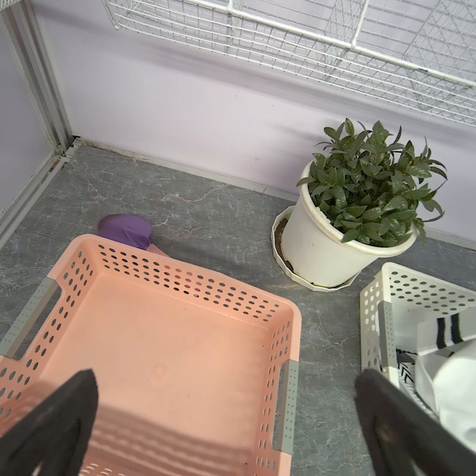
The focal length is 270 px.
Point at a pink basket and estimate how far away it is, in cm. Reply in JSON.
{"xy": [187, 341], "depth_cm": 36.8}
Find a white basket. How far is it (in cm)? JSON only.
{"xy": [404, 293], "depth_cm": 44.2}
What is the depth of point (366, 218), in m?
0.329
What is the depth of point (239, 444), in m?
0.316
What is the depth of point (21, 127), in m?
0.467
